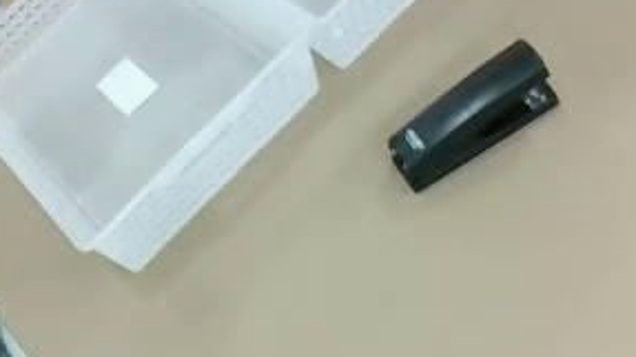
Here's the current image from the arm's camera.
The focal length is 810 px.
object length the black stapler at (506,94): 11.4 centimeters
